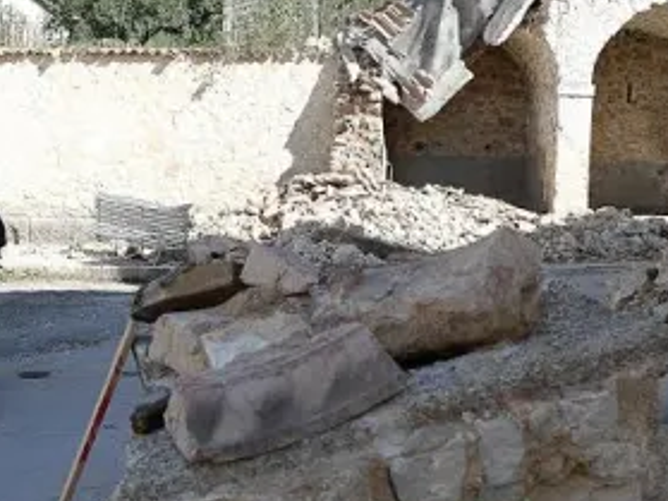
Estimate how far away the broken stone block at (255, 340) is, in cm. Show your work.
Endpoints: (203, 353), (301, 316)
True size ≈ 28.0 cm
Size in the image = sqrt((301 - 203)^2 + (353 - 316)^2) = 105 px
Focal length ≈ 1020 px
Distance from the camera = focal length * true size / size in the image = 1020 * 28.0 / 105 = 272.0 cm
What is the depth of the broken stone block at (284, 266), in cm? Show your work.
Endpoints: (243, 262), (318, 279)
True size ≈ 22.3 cm
Size in the image = sqrt((318 - 243)^2 + (279 - 262)^2) = 77 px
Distance from the camera = focal length * true size / size in the image = 1020 * 22.3 / 77 = 295.4 cm
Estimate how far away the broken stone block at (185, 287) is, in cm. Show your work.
Endpoints: (131, 307), (240, 279)
True size ≈ 35.1 cm
Size in the image = sqrt((240 - 131)^2 + (307 - 279)^2) = 113 px
Distance from the camera = focal length * true size / size in the image = 1020 * 35.1 / 113 = 316.8 cm
